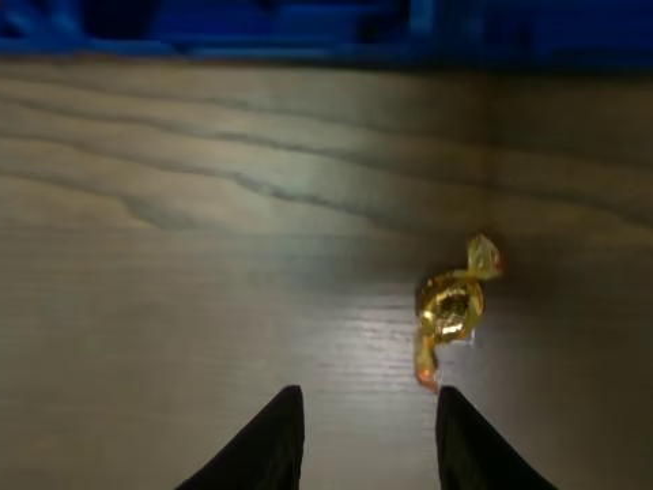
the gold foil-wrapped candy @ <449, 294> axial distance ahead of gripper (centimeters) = 5
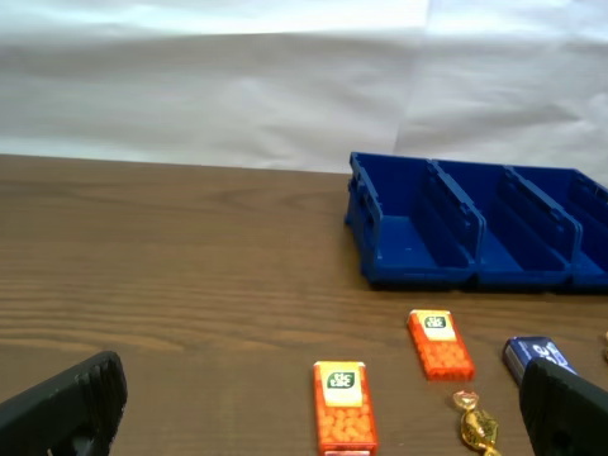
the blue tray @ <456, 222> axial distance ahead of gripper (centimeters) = 31
